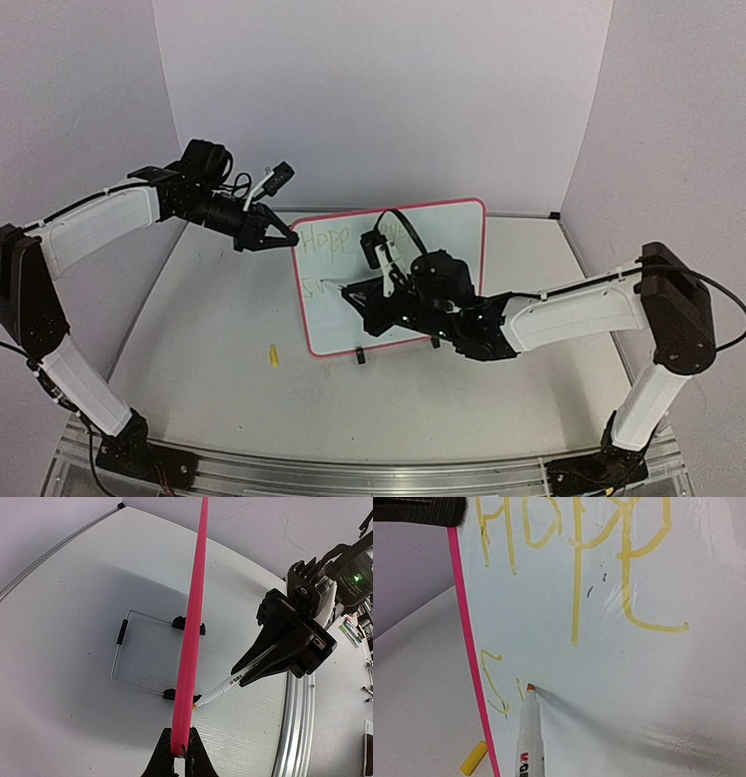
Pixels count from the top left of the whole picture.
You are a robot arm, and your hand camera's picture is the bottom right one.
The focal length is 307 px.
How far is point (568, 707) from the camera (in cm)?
14.0
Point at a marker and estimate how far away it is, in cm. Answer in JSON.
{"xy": [529, 734], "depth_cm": 11.8}
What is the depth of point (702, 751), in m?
0.10
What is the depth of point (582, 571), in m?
0.11
